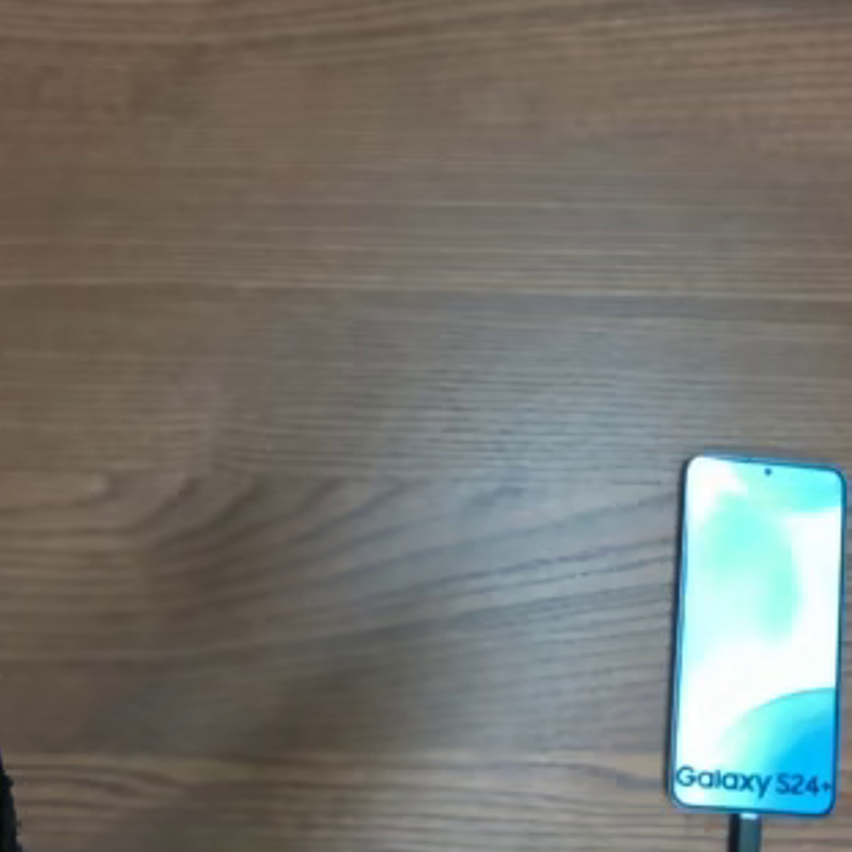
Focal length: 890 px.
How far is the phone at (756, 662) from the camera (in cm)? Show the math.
Physical size ≈ 15.8 cm
Opposite edges: (751, 813), (764, 460)
Size in pixels = √((764 - 751)² + (813 - 460)²) = 353 px
Depth = focal length × physical size / size in pixels = 890 × 15.8 / 353 = 39.8 cm
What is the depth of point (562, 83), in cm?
43.5
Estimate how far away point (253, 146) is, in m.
0.422
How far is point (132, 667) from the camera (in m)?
0.391
